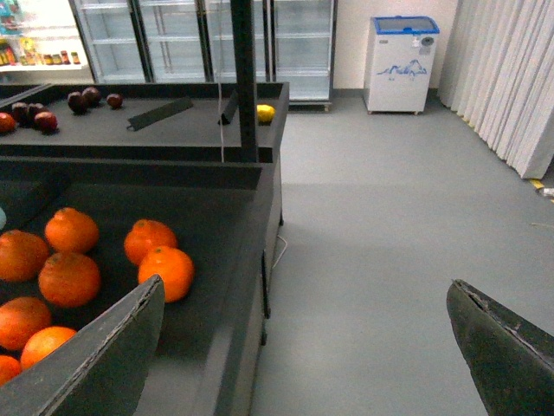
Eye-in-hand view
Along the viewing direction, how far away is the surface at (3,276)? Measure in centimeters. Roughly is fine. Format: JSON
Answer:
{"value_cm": 62}
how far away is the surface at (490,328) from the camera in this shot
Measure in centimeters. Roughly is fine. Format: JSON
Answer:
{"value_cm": 8}
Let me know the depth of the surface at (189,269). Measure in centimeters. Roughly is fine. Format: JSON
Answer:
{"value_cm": 60}
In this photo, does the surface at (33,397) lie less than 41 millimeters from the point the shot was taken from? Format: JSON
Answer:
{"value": false}
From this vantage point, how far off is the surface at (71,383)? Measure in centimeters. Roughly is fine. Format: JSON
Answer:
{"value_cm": 6}
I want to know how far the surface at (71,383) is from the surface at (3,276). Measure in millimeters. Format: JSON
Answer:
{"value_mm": 724}
